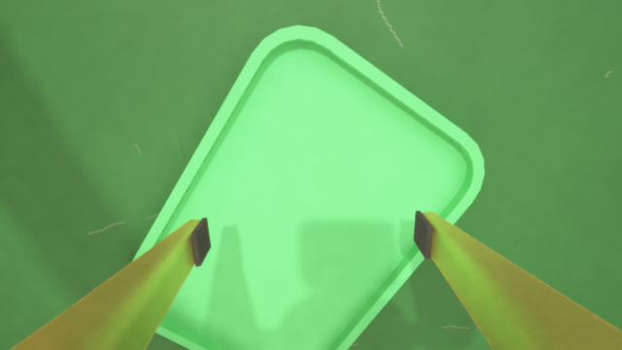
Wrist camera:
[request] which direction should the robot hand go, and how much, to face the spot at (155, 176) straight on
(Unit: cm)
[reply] I'd say 8.2cm to the left and 1.1cm up.
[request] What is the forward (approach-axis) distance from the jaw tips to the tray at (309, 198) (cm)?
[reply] 3.6cm ahead.
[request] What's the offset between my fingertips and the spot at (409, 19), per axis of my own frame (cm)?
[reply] 4.6cm to the right, 8.6cm up and 4.1cm forward to get there.
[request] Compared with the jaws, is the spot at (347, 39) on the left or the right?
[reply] Right, as far as I can tell.
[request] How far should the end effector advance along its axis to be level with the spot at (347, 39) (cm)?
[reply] Approx. 4.1cm.
